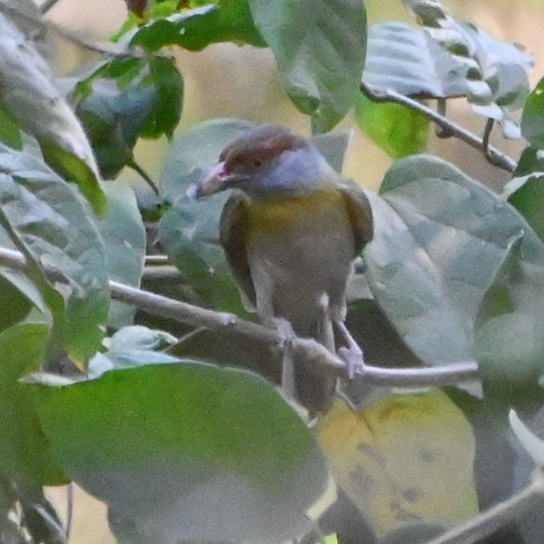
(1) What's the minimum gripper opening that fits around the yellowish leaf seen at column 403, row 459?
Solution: roughly 6.8 centimeters
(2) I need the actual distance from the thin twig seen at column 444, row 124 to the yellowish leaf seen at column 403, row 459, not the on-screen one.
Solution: roughly 18.6 centimeters
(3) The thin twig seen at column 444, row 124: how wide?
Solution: roughly 0.5 centimeters
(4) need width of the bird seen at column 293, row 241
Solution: roughly 7.3 centimeters
